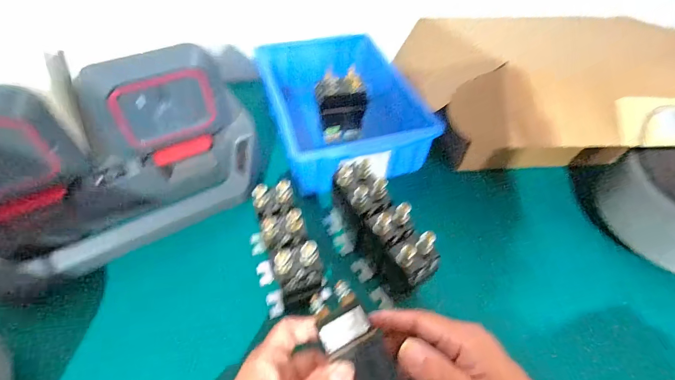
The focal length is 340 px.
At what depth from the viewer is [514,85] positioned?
32.6cm

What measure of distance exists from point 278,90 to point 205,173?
192 millimetres

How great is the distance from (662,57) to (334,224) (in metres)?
0.593

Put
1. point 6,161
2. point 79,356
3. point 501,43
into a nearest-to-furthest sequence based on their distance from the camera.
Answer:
point 6,161 → point 79,356 → point 501,43

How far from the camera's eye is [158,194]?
0.346m

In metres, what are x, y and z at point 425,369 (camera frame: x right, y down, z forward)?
(0.055, 0.112, 0.211)

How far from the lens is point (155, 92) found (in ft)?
0.949

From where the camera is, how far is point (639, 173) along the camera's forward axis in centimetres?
33.9

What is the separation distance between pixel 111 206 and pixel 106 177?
2.8 centimetres

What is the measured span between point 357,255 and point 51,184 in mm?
280

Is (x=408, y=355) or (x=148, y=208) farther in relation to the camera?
(x=148, y=208)

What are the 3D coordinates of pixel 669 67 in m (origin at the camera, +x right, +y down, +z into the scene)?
(0.518, -0.192, 0.530)

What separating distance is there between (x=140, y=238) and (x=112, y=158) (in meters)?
0.082

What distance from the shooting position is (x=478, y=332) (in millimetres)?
227

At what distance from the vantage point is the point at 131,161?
325mm

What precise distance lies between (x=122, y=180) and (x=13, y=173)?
7.7 cm

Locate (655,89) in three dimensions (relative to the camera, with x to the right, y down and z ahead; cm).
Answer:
(52.3, -16.5, 55.7)

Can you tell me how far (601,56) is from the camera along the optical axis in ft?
2.019

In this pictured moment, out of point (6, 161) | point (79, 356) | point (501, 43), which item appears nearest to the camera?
point (6, 161)

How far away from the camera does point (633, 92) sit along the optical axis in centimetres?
59.0

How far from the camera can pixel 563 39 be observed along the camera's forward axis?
657 millimetres

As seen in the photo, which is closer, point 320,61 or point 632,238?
point 632,238
